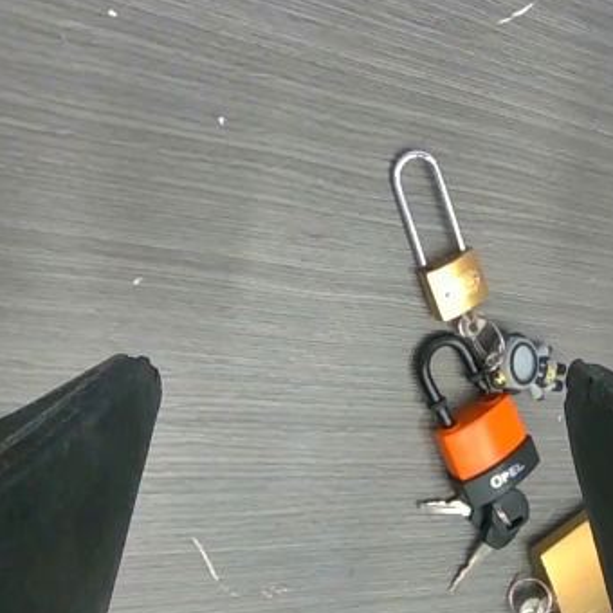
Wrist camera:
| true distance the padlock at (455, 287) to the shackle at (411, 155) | 2.5in. |
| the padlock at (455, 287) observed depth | 13.2in. |
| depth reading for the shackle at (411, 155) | 12.9in. |
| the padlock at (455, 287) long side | 3.2in. |
